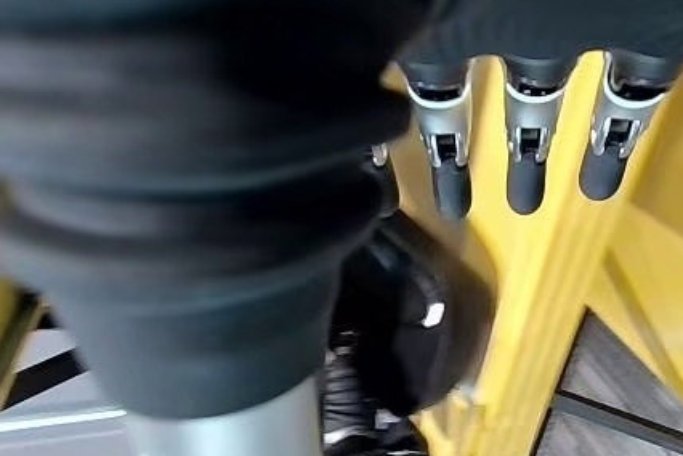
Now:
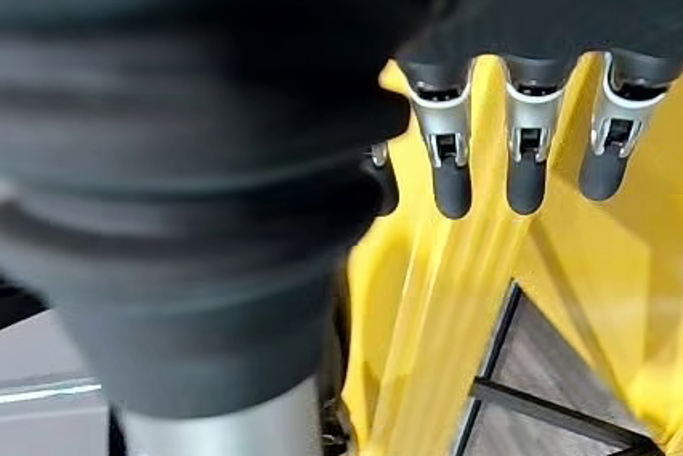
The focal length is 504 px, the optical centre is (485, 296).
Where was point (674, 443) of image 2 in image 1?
out of view
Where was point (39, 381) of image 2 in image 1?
hidden
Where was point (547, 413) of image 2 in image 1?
[619, 421]
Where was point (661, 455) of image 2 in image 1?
out of view
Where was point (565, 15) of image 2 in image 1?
on the gripper
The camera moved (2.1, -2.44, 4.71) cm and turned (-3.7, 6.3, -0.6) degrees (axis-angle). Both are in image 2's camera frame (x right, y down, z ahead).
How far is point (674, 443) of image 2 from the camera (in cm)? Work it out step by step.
Same point in image 1: out of view, so can't triangulate
Depth: about 57.5 cm
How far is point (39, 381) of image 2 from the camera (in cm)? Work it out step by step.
Same point in image 1: hidden, so can't triangulate
Depth: about 85.2 cm
